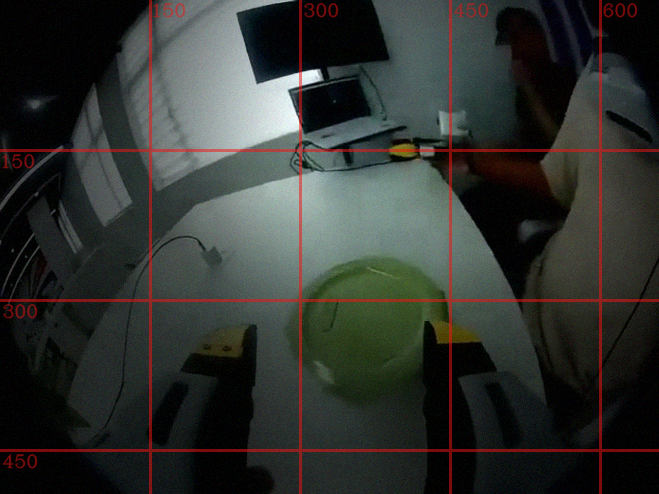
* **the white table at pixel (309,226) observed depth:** 20.7 inches
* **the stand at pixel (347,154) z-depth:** 41.2 inches
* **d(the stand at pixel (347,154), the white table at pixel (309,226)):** 26.0 inches
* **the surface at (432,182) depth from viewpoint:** 21.8 inches
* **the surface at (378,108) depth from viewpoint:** 37.5 inches
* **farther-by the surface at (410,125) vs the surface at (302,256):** 21.6 inches
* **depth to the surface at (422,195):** 20.2 inches
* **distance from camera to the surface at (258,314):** 13.2 inches
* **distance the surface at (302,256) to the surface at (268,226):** 7.8 inches
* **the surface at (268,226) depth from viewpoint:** 22.8 inches
